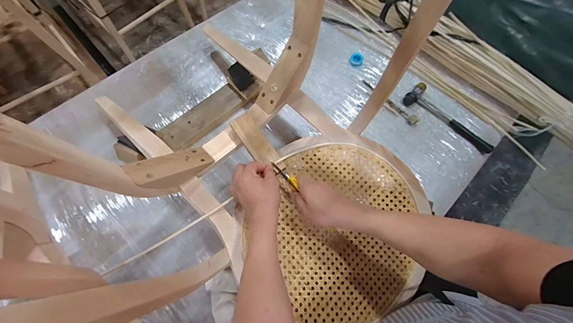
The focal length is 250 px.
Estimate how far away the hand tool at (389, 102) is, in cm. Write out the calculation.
Edges: (362, 81), (419, 120)
Real span across the view ≈ 21.6 cm
Span in the image = sqrt((419 - 362)^2 + (120 - 81)^2) = 69 px
Depth = focal length * real span / span in the image = 250 * 21.6 / 69 = 78.3 cm
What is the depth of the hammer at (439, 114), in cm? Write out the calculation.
Edges: (414, 86), (488, 153)
Real span across the view ≈ 30.0 cm
Span in the image = sqrt((488 - 414)^2 + (153 - 86)^2) = 100 px
Depth = focal length * real span / span in the image = 250 * 30.0 / 100 = 75.0 cm
